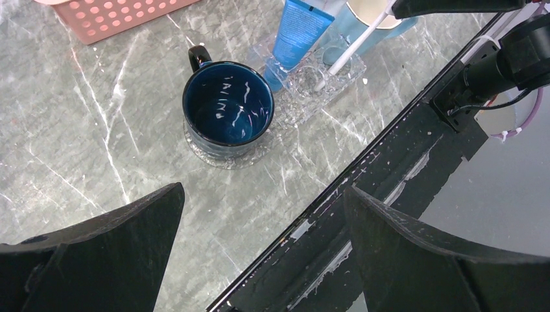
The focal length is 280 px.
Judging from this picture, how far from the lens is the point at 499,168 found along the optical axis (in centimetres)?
45.4

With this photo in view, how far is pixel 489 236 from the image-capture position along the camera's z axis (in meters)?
0.423

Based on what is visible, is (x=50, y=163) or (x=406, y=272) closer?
(x=406, y=272)

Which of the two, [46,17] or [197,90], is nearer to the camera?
[197,90]

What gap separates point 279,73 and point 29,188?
0.294 meters

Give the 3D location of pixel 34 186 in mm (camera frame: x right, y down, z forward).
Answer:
(-257, 30, 296)

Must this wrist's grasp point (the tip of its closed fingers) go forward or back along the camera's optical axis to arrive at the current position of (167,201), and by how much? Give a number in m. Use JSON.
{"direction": "back", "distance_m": 0.022}

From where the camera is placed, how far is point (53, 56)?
32.6cm

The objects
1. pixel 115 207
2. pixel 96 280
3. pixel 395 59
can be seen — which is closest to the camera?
pixel 96 280

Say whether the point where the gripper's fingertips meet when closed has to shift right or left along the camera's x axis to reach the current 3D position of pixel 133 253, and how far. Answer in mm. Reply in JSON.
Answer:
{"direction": "left", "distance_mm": 44}

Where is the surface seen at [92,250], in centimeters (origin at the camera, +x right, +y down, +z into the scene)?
(-5.0, 2.5, 7.6)

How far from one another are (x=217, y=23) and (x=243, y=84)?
0.462 ft

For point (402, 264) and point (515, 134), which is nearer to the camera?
point (402, 264)

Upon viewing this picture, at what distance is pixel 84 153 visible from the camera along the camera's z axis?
0.314m

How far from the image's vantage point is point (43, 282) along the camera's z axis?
0.060 meters

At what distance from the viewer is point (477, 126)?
0.459 meters

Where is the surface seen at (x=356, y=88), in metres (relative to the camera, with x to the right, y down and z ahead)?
(0.124, -0.104, 0.420)

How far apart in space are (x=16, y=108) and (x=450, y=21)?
0.662 metres

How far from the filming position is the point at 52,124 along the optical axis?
31.2 centimetres

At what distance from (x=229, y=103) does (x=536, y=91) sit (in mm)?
567

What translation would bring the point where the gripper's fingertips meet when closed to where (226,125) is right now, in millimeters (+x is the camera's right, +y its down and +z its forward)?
(-54, -58, 198)

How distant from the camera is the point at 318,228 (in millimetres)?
363

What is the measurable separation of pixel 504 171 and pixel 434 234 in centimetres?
49.8

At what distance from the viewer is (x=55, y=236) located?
0.080 meters

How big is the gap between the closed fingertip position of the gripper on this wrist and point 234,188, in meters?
0.204

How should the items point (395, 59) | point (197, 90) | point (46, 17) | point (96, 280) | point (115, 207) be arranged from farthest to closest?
point (395, 59)
point (46, 17)
point (115, 207)
point (197, 90)
point (96, 280)

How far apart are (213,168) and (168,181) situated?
0.177ft
